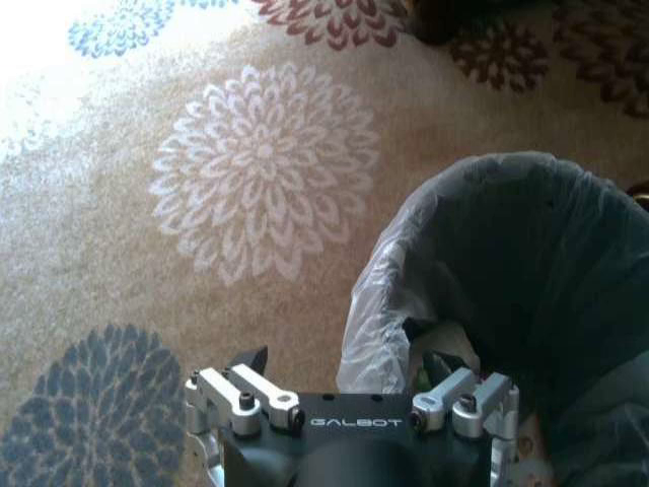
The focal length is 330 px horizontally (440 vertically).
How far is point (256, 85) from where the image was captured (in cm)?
87.4

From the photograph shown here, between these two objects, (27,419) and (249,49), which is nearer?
(27,419)

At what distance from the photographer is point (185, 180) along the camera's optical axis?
0.737 meters

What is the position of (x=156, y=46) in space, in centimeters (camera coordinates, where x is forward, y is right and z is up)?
(99.1, -51.6, 45.0)

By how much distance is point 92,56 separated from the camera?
0.988 m

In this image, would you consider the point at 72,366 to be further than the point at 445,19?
No

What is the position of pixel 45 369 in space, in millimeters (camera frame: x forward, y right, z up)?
(561, -485, -161)

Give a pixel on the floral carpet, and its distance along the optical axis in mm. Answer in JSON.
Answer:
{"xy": [152, 204], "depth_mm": 712}

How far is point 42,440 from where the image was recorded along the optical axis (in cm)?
51.1

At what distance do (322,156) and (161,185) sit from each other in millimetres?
364

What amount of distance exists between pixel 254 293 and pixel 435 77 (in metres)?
0.606

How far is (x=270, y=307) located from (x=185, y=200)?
28.9 cm

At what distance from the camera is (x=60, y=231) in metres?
0.693

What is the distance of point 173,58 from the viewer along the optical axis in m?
0.956

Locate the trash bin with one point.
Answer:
(526, 264)

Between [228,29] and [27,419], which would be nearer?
[27,419]

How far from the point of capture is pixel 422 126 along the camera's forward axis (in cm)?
75.8

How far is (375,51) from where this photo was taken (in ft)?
2.968

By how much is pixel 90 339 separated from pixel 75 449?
0.140 metres
